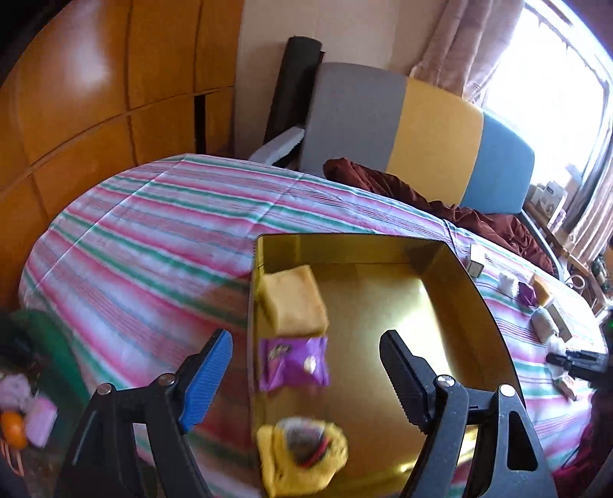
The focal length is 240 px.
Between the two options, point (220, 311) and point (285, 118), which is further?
point (285, 118)

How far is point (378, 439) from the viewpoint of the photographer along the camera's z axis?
16.9 cm

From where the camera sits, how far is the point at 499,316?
28.4cm

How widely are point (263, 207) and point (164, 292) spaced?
22.4cm

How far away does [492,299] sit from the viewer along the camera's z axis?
1.017ft

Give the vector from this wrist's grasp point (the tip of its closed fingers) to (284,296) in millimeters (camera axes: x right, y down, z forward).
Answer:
(-21, -6, 105)

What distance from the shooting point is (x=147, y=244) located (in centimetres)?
30.6

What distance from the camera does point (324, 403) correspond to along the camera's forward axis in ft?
0.634

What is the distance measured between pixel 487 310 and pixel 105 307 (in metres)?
0.482

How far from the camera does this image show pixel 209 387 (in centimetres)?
8.2

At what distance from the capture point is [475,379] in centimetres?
21.2

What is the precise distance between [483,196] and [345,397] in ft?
3.533

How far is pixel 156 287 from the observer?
0.849 ft

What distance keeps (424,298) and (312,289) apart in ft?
0.540

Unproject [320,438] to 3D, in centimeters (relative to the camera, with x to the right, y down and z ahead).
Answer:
(1.0, 11.3, 12.6)

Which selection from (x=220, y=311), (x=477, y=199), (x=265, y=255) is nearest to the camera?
(x=220, y=311)

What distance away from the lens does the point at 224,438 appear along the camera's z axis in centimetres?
15.7

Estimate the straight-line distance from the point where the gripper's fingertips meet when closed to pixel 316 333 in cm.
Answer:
10.3

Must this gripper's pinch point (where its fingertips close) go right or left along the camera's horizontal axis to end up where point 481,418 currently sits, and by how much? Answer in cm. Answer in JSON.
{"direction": "right", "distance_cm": 6.4}

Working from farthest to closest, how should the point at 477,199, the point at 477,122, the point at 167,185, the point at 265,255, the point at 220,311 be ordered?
the point at 477,199, the point at 477,122, the point at 167,185, the point at 265,255, the point at 220,311

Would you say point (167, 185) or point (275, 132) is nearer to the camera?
point (167, 185)

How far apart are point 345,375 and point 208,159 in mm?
577

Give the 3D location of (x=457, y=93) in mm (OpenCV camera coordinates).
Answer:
(698, -802, 680)

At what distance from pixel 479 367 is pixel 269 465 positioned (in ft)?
0.879

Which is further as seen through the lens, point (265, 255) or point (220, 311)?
point (265, 255)

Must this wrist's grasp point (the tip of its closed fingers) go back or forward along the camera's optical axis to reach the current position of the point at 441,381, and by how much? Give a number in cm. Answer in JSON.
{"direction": "back", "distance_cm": 6.3}

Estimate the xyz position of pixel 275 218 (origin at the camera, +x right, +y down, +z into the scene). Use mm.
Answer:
(-48, -81, 379)
